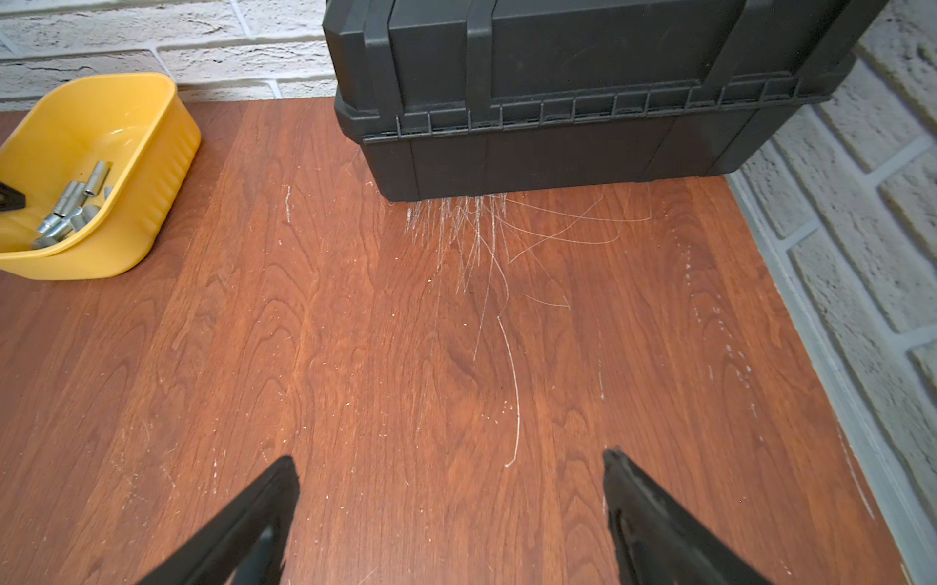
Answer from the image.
Input: By how much should the gripper move forward to bring its tips level with the closed black toolbox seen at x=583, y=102?
Output: 23.9cm.
Input: Operator question: how far should I jog the arm left/right and up/down to center on the closed black toolbox?
Output: 10.2cm right and 9.5cm up.
